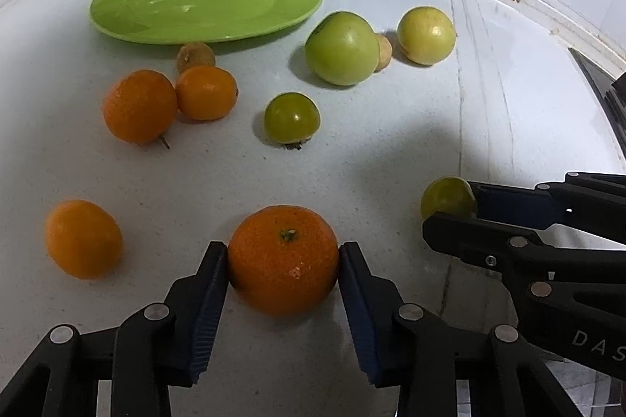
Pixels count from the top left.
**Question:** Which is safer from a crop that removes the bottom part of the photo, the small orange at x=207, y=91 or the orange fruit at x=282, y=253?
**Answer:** the small orange

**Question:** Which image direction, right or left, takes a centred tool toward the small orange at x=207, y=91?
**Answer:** left

